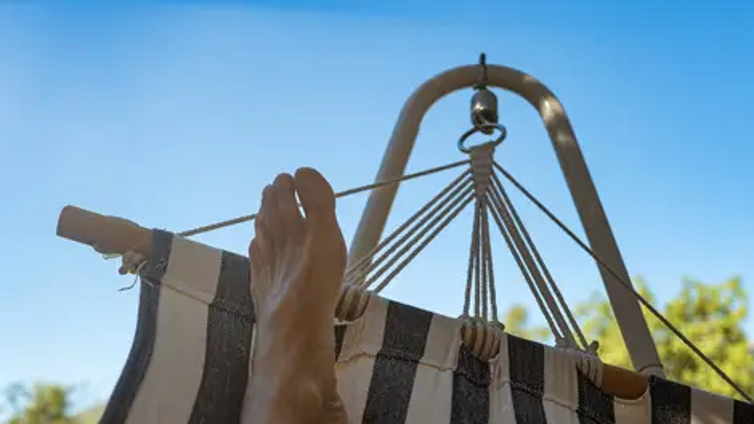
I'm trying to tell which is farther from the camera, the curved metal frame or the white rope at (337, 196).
the curved metal frame
